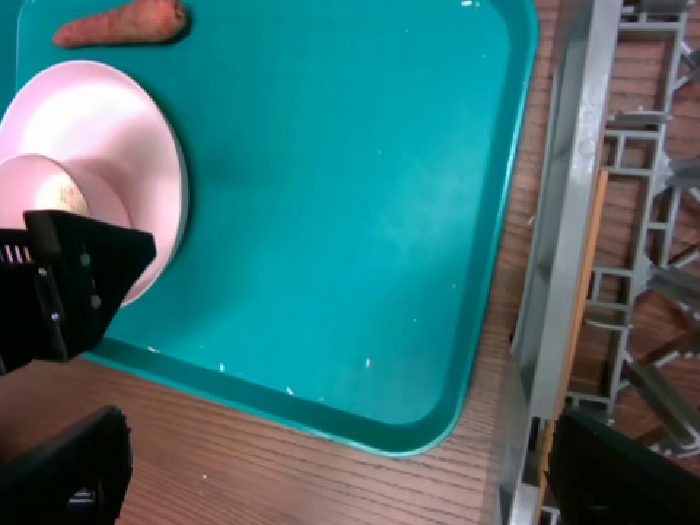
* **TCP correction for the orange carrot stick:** 130 millimetres left; 86 millimetres up
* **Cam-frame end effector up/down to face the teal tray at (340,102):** up
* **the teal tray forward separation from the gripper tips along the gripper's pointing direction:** 245 millimetres
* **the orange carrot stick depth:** 314 millimetres
